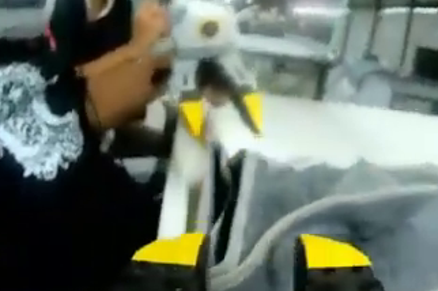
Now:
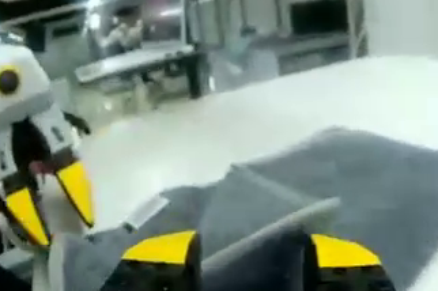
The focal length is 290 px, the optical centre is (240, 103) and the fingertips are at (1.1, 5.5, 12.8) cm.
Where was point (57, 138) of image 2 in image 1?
[239, 76]
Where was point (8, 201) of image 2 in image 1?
[183, 107]
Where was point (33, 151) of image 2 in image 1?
[212, 80]
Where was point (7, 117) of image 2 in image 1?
[200, 52]
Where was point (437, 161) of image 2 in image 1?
out of view
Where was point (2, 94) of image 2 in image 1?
[203, 36]
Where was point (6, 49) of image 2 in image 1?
[212, 6]
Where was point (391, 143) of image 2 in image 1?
out of view
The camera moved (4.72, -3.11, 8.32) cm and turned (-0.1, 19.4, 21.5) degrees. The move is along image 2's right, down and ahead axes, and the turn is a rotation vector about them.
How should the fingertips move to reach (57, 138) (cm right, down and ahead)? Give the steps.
Match in image 1: (239, 76)
Lens distortion: too large to triangulate
Estimated depth ≈ 20.8 cm
Right of the camera ≈ -15.5 cm
Down from the camera ≈ 2.9 cm
Offset = (right, down, depth) - fingertips = (-15.5, 2.9, 20.8) - (1.1, 5.5, 12.8) = (-16.6, -2.6, 8.0) cm
Between the fingers? no
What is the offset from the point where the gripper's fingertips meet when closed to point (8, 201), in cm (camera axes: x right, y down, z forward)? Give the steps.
Match in image 1: (183, 107)
Lens distortion: too large to triangulate
Estimated depth ≈ 14.7 cm
Right of the camera ≈ -16.5 cm
Down from the camera ≈ 7.0 cm
Offset = (right, down, depth) - fingertips = (-16.5, 7.0, 14.7) - (1.1, 5.5, 12.8) = (-17.6, 1.5, 1.9) cm
Between the fingers? no
